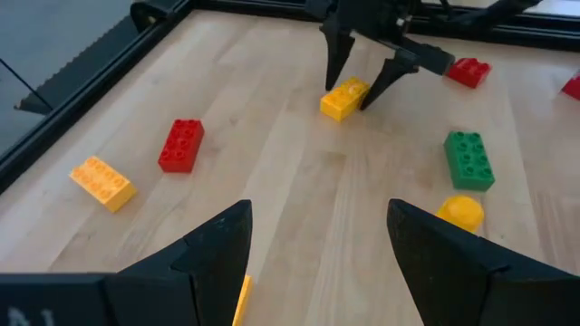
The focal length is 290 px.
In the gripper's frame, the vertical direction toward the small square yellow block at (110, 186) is down.
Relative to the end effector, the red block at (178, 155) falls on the left.
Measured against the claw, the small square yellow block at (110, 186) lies left.
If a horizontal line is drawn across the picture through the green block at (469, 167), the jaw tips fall below it.
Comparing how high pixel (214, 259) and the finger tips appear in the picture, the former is lower.
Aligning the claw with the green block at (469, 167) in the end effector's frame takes 6.6 inches right and 1.9 inches down.
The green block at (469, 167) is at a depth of 11.5 inches.
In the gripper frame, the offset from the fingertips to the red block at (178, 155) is 5.3 inches left, 1.7 inches down and 8.1 inches forward.
